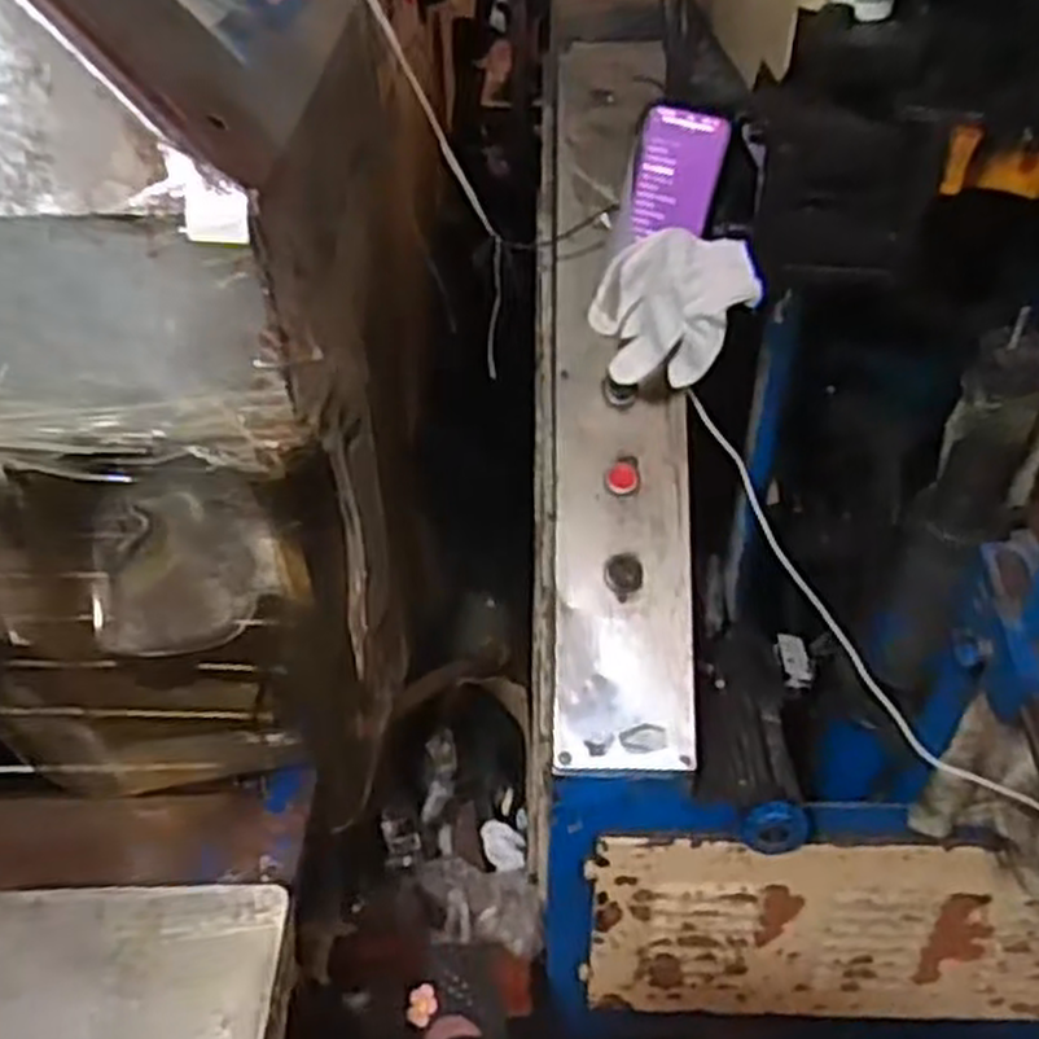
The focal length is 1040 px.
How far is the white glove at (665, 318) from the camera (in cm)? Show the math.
Edge pixels: (591, 301), (761, 300)
Physical size ≈ 13.6 cm
Size in the image = sqrt((761 - 591)^2 + (301 - 300)^2) = 170 px
Depth = focal length * physical size / size in the image = 1040 * 13.6 / 170 = 83.2 cm
